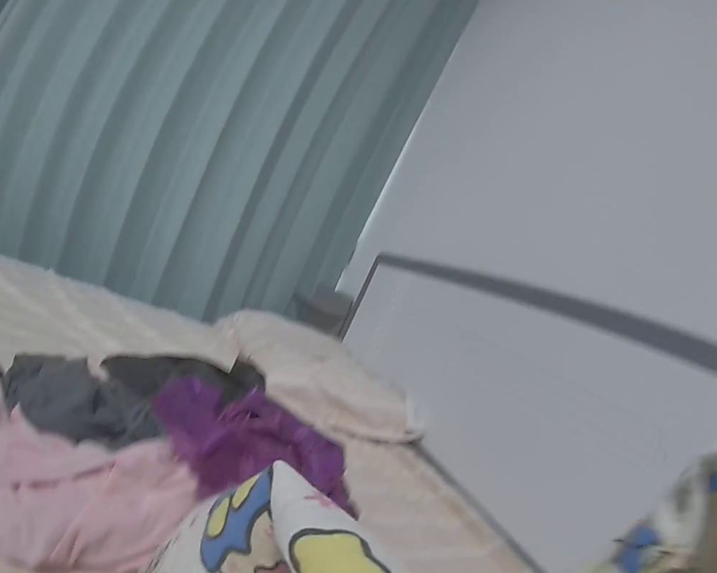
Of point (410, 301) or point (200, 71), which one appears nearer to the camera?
point (410, 301)

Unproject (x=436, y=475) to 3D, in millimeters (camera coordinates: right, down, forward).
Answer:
(171, 398, 725)

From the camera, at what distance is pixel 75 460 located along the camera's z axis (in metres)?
0.246

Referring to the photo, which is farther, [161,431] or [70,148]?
[70,148]

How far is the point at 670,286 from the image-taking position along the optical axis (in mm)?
511

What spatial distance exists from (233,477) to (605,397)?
22.23 inches

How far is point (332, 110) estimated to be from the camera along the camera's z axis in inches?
63.69

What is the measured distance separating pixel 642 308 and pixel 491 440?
0.369 m

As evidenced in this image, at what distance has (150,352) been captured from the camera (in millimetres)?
732

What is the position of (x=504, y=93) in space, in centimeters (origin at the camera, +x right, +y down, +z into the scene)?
(48.2, -67.0, 120.3)

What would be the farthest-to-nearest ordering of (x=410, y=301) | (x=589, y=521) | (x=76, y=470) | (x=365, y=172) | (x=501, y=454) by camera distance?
(x=365, y=172), (x=410, y=301), (x=501, y=454), (x=589, y=521), (x=76, y=470)

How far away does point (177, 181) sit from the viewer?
4.530 feet

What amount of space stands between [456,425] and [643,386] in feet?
1.309

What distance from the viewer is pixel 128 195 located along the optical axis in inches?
51.57

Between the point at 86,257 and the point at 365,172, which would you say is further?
the point at 365,172

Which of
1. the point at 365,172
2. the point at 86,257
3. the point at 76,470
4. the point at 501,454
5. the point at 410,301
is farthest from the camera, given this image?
the point at 365,172

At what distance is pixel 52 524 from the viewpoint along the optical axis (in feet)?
0.650

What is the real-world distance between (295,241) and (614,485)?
149.5 cm

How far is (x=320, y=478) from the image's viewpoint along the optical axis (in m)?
0.411

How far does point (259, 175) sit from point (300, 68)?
481 millimetres

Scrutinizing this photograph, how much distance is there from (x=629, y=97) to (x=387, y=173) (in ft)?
3.699

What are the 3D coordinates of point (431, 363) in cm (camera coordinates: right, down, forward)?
(18.6, 19.0, 92.4)

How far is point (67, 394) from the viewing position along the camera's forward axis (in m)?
0.330
